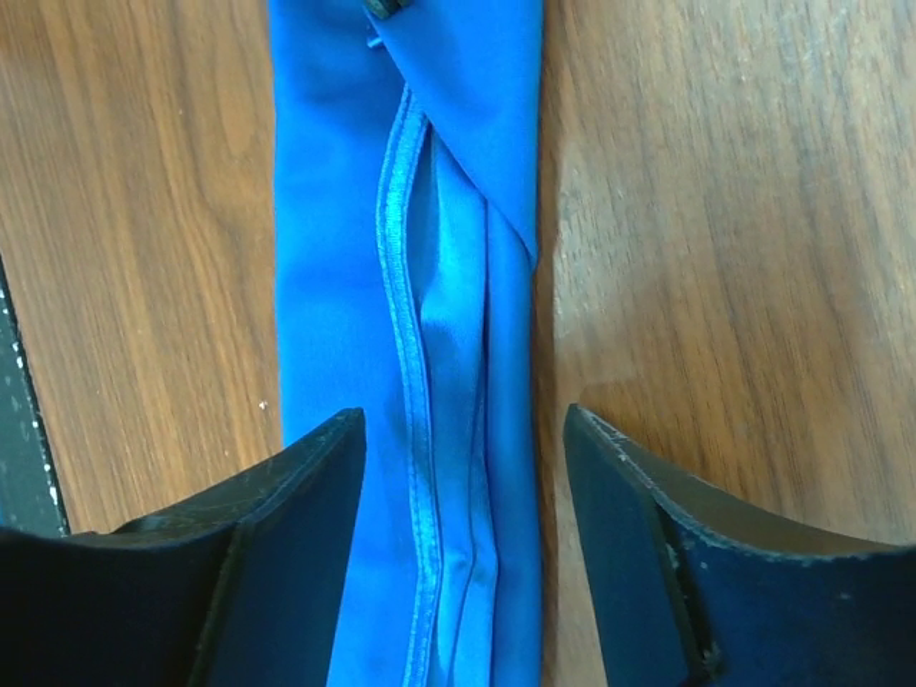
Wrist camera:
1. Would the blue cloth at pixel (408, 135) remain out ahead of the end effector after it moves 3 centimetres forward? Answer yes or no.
Yes.
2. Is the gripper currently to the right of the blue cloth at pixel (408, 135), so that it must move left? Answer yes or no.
Yes.
